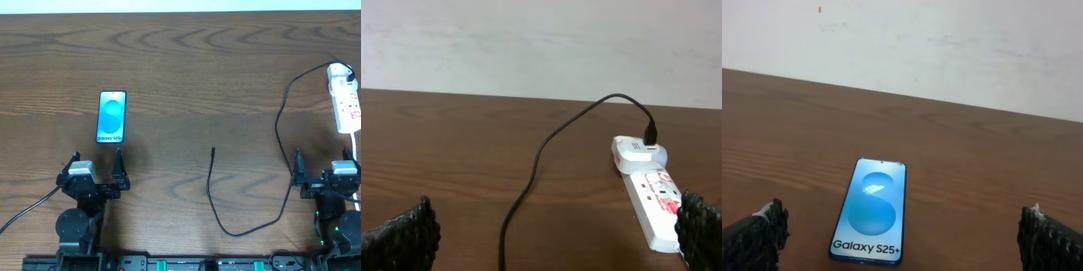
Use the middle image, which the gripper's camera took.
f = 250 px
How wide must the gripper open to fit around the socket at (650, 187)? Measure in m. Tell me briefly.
About 0.06 m.
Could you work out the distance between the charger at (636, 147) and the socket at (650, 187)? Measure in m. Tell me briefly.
Looks like 0.06 m.
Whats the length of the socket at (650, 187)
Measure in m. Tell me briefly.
It measures roughly 0.15 m.
